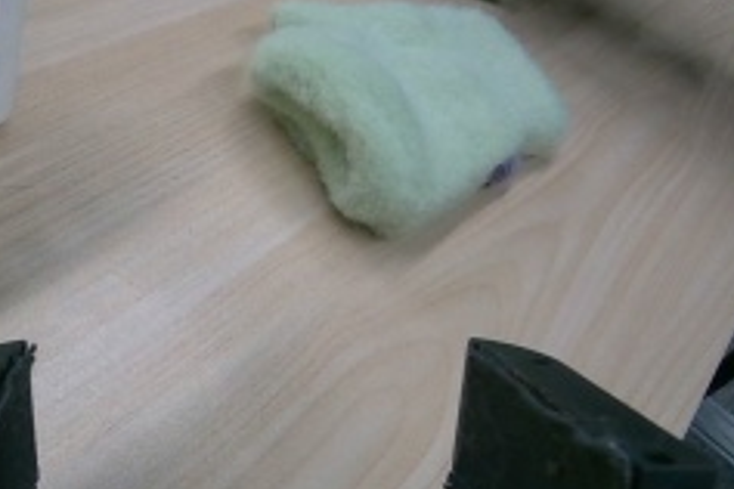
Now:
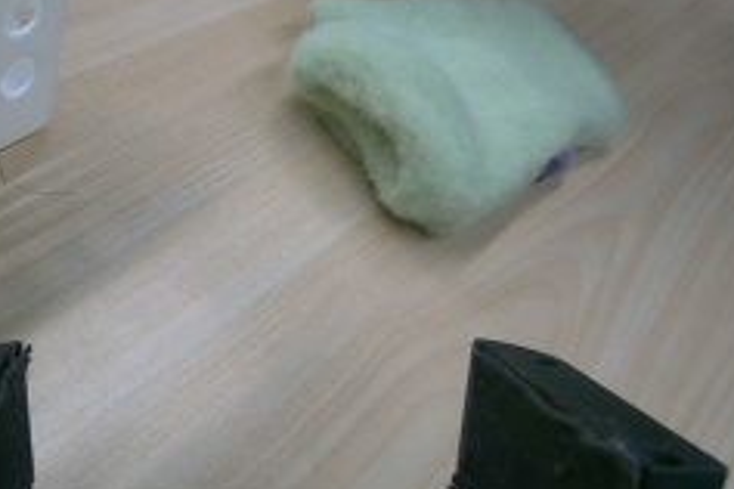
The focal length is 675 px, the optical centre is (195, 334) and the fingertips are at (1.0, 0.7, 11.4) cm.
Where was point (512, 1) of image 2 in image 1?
[466, 14]
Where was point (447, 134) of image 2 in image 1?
[396, 140]
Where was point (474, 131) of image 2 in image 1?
[422, 137]
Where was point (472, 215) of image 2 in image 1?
[417, 218]
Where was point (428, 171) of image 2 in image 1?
[376, 175]
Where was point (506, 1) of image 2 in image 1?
[460, 13]
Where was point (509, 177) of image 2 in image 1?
[455, 183]
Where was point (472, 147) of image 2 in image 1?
[419, 153]
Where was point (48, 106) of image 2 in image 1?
[7, 102]
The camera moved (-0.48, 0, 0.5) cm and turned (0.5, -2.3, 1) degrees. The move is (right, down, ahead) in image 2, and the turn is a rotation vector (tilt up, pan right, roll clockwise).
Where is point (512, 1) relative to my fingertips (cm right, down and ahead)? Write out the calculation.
In image 1: (466, 14)
Lens distortion: small
With the camera's turn undone = (466, 14) rotated by (-0.5, 2.3, -1) degrees = (491, 11)
Shift in x = 491 − 512 = -21 px
Pixels from centre = 491 − 195 = 296 px
Depth = (focal length × move right − pixels from centre × move ahead) / shift = (675 × (-0.48) − 296 × 0.5) / (-21) = (-324 − 148) / (-21) = -472 / (-21) = 22.5 cm
Right of the camera ≈ 10.7 cm
Down from the camera ≈ -11.2 cm
From the fingertips = (right, down, depth) − fingertips = (10.7, -11.2, 22.5) − (1.0, 0.7, 11.4) = (9.7, -11.9, 11.1) cm
Is that point where the fingertips would close? no
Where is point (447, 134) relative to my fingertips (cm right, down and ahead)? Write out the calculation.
In image 1: (396, 140)
Lens distortion: small
With the camera's turn undone = (396, 140) rotated by (-0.5, 2.3, -1) degrees = (422, 140)
Shift in x = 422 − 447 = -25 px
Pixels from centre = 422 − 195 = 227 px
Depth = (focal length × move right − pixels from centre × move ahead) / shift = (675 × (-0.48) − 227 × 0.5) / (-25) = (-324 − 113.5) / (-25) = -437.5 / (-25) = 17.5 cm
Right of the camera = (x − centre x) × depth / focal length = (447 − 195) × 17.5 / 675 = 6.5 cm
Down from the camera = (y − centre y) × depth / focal length = (134 − 334) × 17.5 / 675 = -5.2 cm
From the fingertips = (right, down, depth) − fingertips = (6.5, -5.2, 17.5) − (1.0, 0.7, 11.4) = (5.5, -5.9, 6.1) cm
Is that point where the fingertips would close? no
